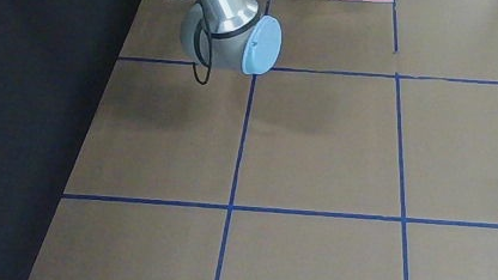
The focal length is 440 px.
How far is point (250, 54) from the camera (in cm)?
83.3
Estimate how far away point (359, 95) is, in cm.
119.9
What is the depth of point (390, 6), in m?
1.393
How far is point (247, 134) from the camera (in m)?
1.131
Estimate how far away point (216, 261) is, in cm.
95.4
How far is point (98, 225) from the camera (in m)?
1.000
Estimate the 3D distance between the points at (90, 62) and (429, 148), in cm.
100.9
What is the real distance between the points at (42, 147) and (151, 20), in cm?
46.8
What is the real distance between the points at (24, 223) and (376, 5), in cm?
112.5
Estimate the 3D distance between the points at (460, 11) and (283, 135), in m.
0.697
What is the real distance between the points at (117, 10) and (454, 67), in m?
1.095
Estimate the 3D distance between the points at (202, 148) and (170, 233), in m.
0.215
